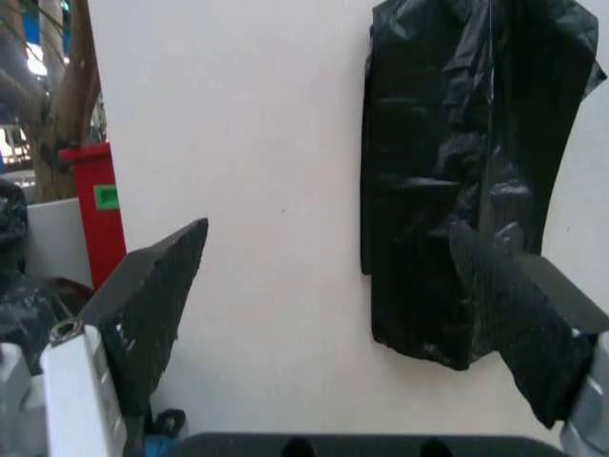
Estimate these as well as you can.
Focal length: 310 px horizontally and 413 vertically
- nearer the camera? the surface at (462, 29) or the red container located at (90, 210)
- The surface at (462, 29).
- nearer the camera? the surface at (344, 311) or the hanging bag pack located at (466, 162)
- The hanging bag pack located at (466, 162).
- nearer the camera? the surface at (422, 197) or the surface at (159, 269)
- The surface at (159, 269).
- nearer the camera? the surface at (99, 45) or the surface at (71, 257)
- The surface at (99, 45).
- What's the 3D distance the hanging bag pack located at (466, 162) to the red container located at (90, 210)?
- Approximately 72.6 centimetres.
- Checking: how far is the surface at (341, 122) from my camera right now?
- Approximately 49.2 centimetres.
